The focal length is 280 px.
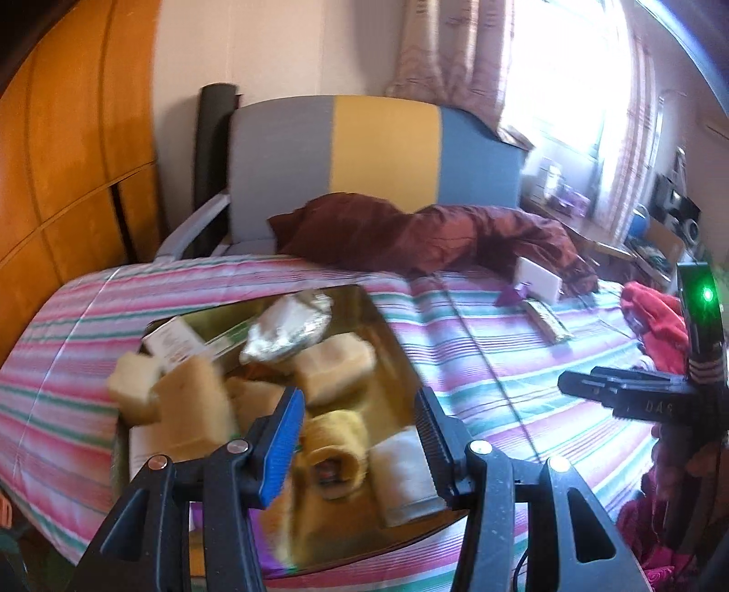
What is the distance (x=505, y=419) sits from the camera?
0.255 meters

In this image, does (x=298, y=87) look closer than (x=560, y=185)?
Yes

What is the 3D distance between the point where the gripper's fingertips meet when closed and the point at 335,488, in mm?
94

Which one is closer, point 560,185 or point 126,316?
point 126,316

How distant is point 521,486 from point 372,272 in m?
0.409

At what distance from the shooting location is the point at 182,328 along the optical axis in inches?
10.39

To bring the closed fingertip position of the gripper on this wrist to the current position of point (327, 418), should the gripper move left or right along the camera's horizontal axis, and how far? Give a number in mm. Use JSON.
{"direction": "left", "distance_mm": 21}

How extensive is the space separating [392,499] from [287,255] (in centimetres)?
43.1

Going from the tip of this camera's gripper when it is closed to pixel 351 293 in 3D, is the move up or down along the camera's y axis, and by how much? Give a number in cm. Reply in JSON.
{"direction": "up", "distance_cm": 6.5}

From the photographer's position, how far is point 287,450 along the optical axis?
0.091 metres

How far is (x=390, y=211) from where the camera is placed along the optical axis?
0.420m

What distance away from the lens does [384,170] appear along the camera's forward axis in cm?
86.1

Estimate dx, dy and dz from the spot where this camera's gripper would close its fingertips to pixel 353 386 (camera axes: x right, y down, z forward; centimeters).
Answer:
(-0.4, 2.7, 11.9)

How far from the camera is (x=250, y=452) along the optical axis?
0.075 m

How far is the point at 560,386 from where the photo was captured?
0.532ft

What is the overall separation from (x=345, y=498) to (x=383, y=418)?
88mm

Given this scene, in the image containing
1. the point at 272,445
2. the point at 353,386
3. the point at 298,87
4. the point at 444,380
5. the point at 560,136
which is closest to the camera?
the point at 272,445

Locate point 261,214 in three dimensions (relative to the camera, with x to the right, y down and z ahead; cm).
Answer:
(-34.8, -37.4, 91.6)

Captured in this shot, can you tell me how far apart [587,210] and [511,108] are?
2.758 feet

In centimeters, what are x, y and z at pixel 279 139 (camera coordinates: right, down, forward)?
(-27.2, -61.6, 79.3)

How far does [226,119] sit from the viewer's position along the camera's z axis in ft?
2.591

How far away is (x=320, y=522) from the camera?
0.588ft

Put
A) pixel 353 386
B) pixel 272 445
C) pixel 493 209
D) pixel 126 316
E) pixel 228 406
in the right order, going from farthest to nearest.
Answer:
1. pixel 493 209
2. pixel 126 316
3. pixel 353 386
4. pixel 228 406
5. pixel 272 445

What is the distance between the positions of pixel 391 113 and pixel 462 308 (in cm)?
79.3

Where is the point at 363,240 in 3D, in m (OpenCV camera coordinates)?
(0.008, -0.118, 0.415)

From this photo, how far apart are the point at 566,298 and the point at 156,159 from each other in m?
1.641
